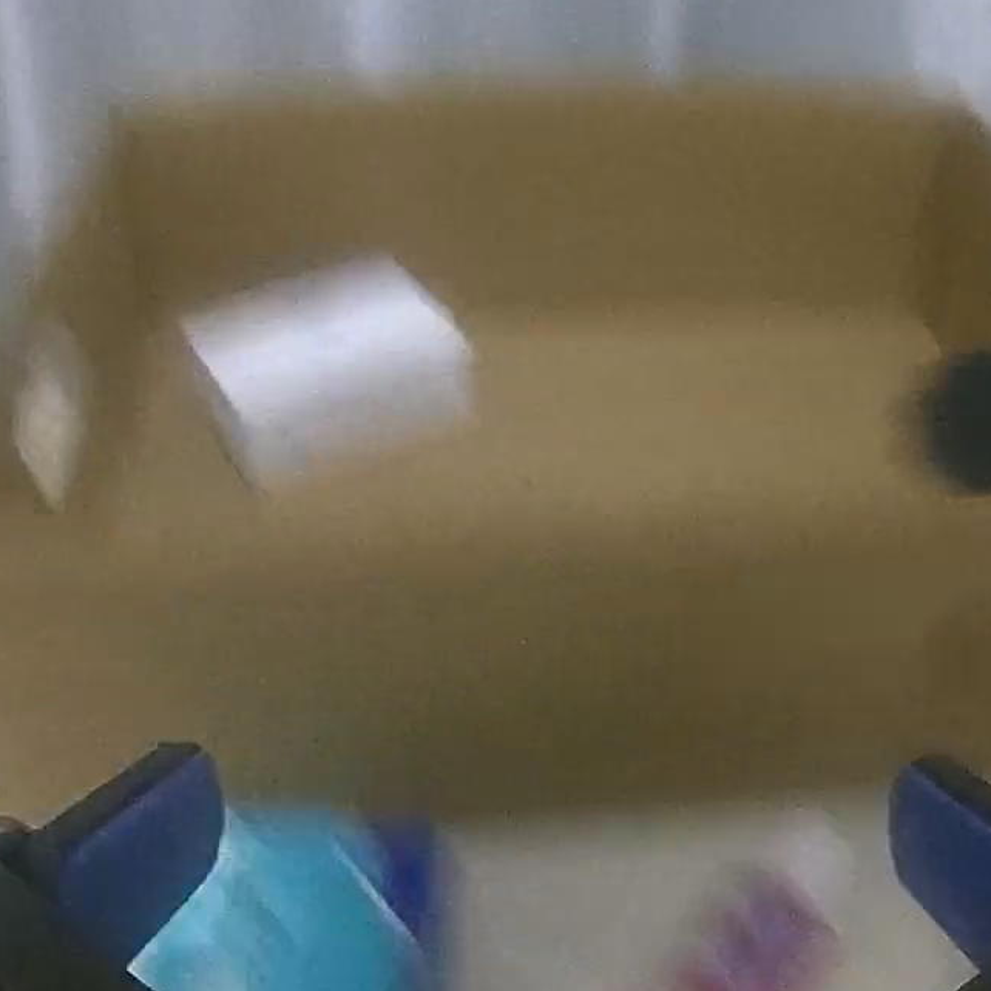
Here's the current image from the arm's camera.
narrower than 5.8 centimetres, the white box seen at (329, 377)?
no
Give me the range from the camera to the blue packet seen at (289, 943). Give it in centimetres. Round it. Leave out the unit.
22
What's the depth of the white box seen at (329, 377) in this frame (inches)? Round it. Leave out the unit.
16
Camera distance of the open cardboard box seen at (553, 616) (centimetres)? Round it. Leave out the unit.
25
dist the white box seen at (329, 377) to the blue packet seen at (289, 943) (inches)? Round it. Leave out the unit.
9
